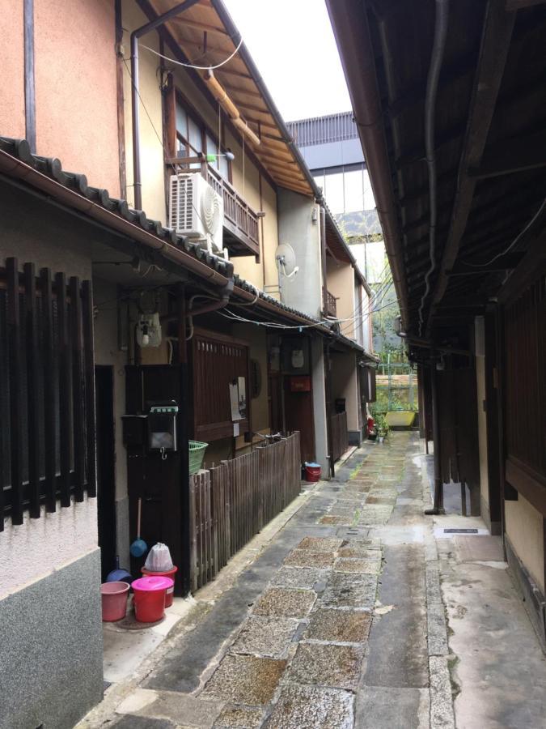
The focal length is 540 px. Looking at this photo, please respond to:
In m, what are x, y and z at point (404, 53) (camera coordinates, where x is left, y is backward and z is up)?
(-0.63, -2.58, 1.47)

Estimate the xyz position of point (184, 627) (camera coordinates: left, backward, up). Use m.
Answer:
(0.93, -5.77, -2.78)

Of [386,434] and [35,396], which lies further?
[386,434]

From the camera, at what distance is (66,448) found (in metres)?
4.23

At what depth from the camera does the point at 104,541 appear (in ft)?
21.7

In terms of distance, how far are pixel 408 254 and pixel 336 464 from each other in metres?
12.4

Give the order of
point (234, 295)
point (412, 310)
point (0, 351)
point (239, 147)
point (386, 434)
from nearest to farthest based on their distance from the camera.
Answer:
point (0, 351)
point (234, 295)
point (412, 310)
point (239, 147)
point (386, 434)

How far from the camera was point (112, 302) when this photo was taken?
21.6ft

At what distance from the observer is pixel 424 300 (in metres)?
7.49

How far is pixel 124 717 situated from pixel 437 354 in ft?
39.2

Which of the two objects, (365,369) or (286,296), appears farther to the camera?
(365,369)

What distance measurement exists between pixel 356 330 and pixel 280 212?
10649 mm

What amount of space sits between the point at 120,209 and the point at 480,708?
15.2ft

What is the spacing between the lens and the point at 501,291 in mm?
6246

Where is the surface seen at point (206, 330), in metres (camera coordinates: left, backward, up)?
(1.07, -8.75, 0.54)

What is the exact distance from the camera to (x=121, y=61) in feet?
23.5

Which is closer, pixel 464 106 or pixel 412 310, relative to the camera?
pixel 464 106

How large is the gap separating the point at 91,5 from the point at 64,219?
3980 millimetres

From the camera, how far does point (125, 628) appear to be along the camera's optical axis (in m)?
5.60

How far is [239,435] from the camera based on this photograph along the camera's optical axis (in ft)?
34.2

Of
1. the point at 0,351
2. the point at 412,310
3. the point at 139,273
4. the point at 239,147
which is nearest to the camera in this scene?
the point at 0,351

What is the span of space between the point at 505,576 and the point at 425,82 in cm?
610

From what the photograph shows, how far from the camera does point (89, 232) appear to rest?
4.48 meters
